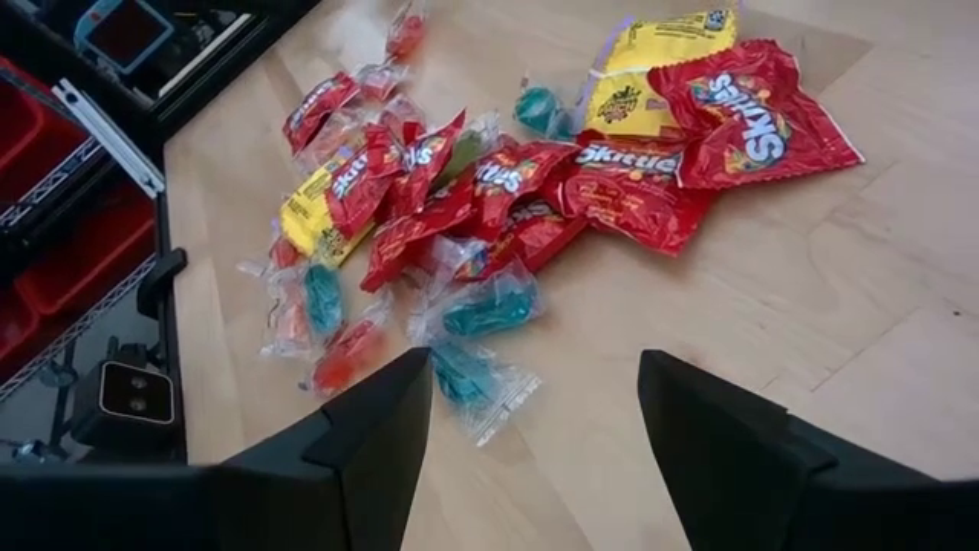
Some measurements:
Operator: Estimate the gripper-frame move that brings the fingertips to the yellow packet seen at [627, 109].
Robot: right: 6.5 cm, up: 4.8 cm and forward: 19.4 cm
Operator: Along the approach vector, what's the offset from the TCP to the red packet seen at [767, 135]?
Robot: 12.5 cm
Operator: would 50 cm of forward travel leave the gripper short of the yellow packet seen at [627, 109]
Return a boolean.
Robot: false
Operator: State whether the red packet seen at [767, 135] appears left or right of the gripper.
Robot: right
